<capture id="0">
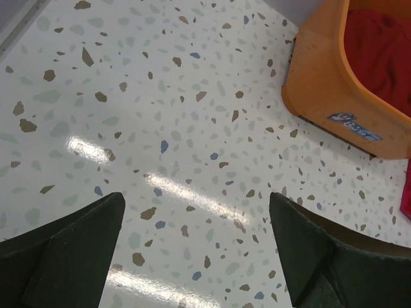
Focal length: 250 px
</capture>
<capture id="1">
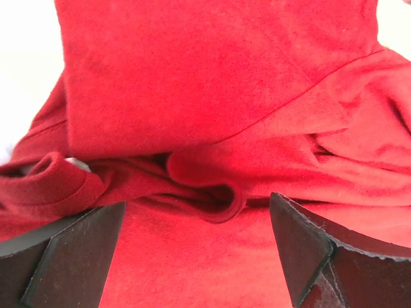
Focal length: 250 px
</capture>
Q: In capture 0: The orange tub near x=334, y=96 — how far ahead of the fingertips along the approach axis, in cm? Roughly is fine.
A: 26 cm
